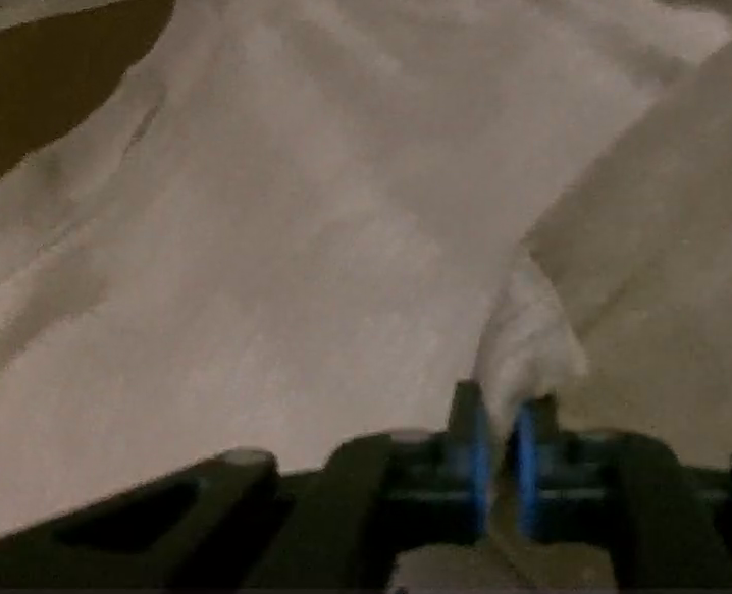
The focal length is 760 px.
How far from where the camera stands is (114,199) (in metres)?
0.205

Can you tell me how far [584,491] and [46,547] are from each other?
0.067 metres

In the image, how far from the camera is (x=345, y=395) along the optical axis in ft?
0.637

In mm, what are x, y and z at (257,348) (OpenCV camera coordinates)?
(-28, 14, 196)

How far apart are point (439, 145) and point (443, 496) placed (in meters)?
0.138

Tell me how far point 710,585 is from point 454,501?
0.041 meters

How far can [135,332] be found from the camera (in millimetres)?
194

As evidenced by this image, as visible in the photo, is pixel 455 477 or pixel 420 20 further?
pixel 420 20

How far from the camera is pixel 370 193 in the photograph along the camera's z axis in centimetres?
21.1

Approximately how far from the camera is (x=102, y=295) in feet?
0.643

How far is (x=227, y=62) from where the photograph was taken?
0.219 metres

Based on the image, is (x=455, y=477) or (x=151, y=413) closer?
(x=455, y=477)

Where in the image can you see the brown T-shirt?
[317,219]

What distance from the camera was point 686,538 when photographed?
0.071 meters

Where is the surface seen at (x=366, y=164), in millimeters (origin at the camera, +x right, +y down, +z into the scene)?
(0, -37, 214)

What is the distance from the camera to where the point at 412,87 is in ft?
0.722

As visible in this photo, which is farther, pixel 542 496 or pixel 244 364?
pixel 244 364

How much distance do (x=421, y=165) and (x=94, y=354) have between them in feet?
0.344
